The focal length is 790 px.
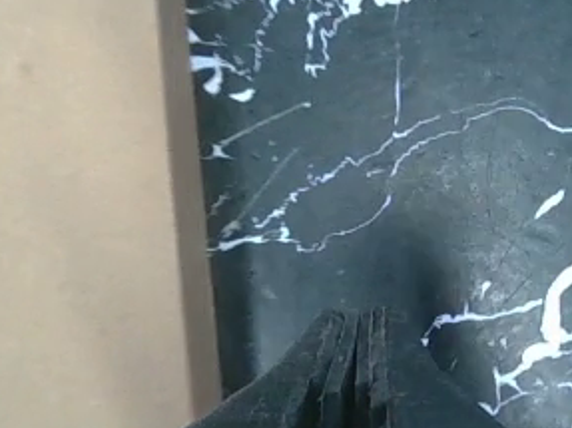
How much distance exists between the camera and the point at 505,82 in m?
0.201

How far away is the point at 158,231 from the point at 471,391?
0.293 feet

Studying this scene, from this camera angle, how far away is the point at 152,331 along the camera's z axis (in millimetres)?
182

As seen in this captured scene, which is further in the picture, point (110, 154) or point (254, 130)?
point (254, 130)

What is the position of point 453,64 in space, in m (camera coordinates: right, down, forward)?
(0.044, -0.039, 0.204)

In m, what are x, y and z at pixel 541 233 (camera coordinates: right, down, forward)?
(0.067, 0.005, 0.199)

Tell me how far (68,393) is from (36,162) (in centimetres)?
5.3

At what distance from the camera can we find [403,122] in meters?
0.205

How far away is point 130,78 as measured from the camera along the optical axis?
184 millimetres

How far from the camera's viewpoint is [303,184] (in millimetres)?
209

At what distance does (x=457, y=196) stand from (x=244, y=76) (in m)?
0.065

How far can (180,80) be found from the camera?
0.199 meters

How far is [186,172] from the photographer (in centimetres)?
19.7

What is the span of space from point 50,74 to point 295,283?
7.8 cm

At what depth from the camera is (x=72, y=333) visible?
0.185 m

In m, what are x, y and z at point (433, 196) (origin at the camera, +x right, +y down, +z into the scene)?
(0.039, -0.005, 0.203)

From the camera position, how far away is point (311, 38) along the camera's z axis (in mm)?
210

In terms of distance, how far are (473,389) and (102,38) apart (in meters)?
0.125

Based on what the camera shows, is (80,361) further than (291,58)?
No

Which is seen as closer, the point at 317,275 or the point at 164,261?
the point at 164,261

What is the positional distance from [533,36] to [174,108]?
0.094m
